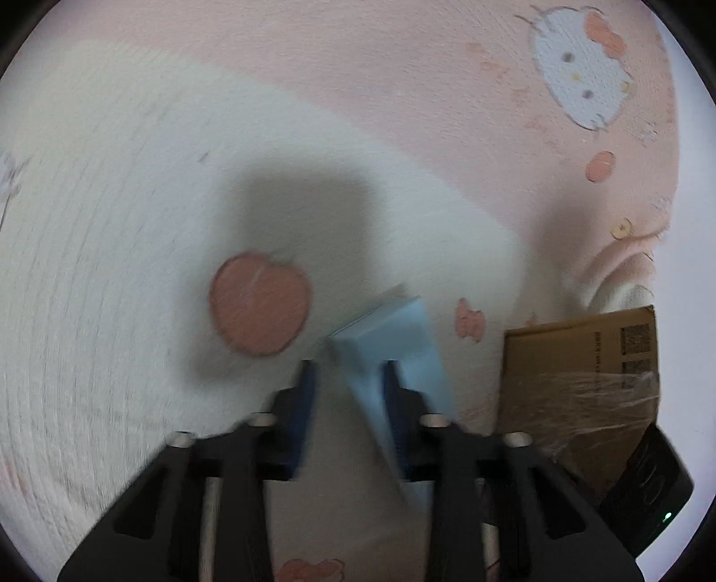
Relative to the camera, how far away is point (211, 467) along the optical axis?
0.219 ft

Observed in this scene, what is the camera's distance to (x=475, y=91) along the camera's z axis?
18.1 centimetres

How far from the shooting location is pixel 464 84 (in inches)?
6.90

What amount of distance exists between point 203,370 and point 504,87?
333mm

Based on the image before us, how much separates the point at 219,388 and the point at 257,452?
73 millimetres

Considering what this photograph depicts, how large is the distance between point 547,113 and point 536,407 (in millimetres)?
329

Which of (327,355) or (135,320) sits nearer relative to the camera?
(135,320)

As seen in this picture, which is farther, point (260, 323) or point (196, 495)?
point (260, 323)

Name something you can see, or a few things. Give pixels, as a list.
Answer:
- pink-and-white printed quilted blanket (112, 269)
- pale blue flat rectangular block (394, 340)

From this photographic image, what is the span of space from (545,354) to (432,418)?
0.240m

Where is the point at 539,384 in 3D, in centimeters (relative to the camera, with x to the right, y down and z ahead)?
(19.9, 9.0, 24.0)

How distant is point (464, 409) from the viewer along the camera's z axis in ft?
0.827

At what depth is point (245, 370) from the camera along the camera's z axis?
0.455 ft

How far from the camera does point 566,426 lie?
196 millimetres

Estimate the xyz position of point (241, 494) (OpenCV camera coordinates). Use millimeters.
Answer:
(-28, 48, 52)

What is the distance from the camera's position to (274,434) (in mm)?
78

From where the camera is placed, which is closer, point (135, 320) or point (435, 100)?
point (135, 320)

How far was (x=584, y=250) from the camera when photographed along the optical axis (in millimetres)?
412
